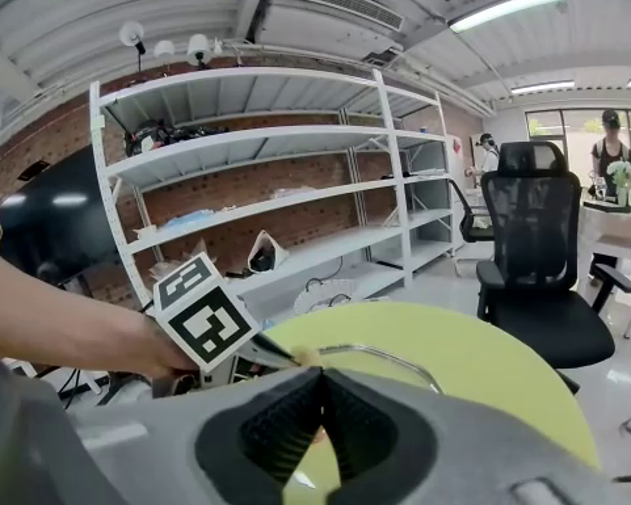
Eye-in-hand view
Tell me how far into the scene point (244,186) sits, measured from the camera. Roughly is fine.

1.66 m, roughly.

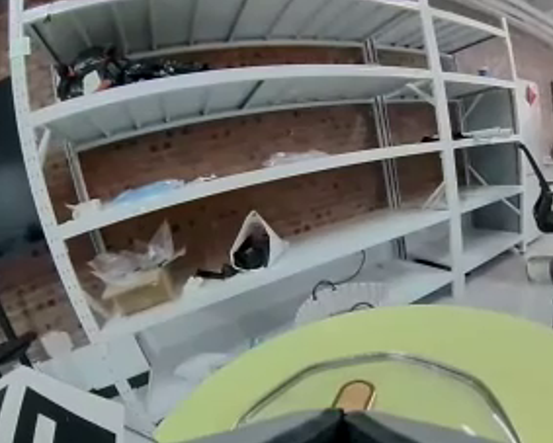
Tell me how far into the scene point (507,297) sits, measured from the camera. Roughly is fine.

1.52 m, roughly.

